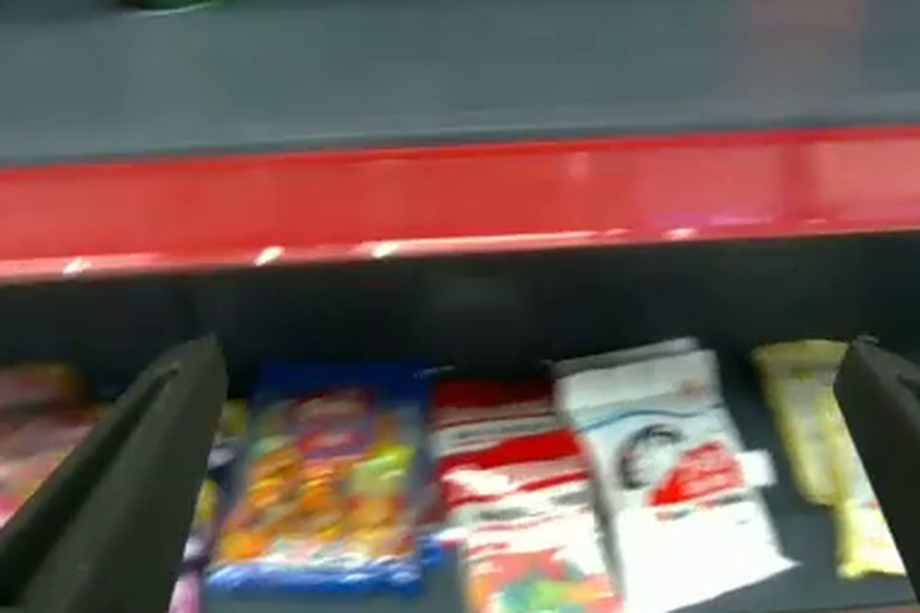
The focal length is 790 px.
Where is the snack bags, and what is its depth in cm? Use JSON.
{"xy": [503, 500], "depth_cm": 63.7}
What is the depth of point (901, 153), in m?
0.306
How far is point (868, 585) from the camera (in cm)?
63.0
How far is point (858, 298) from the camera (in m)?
0.765
